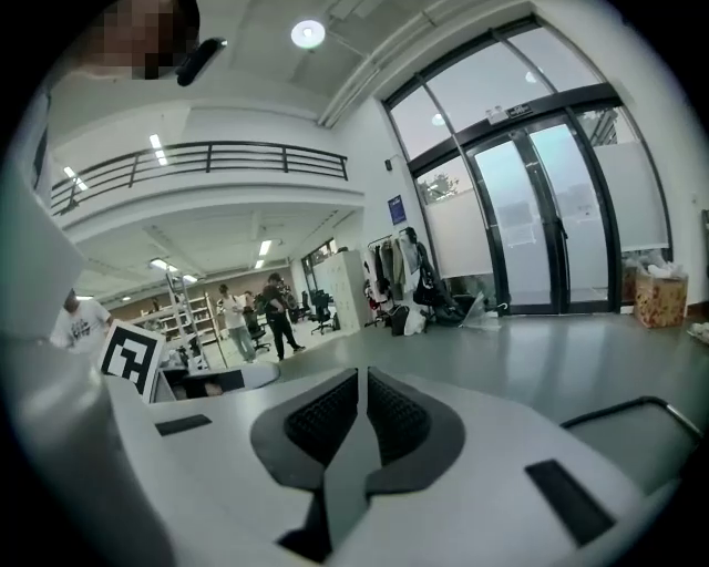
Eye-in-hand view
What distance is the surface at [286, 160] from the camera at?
102.0 inches
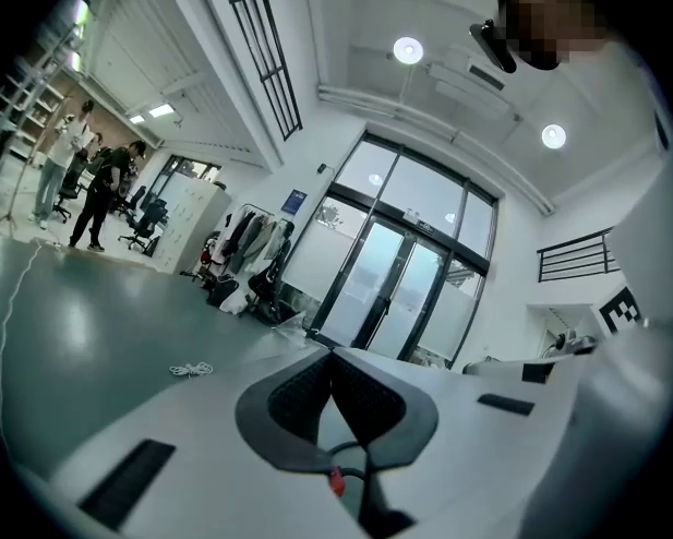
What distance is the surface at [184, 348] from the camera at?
37.0 inches
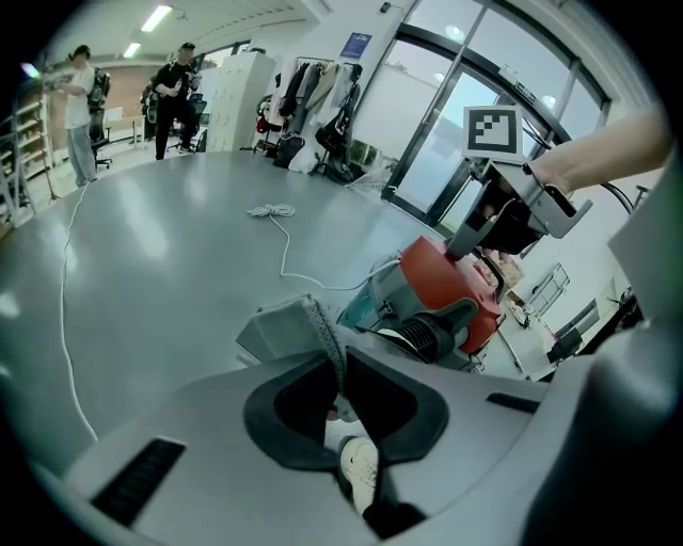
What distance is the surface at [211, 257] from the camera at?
21.7 inches
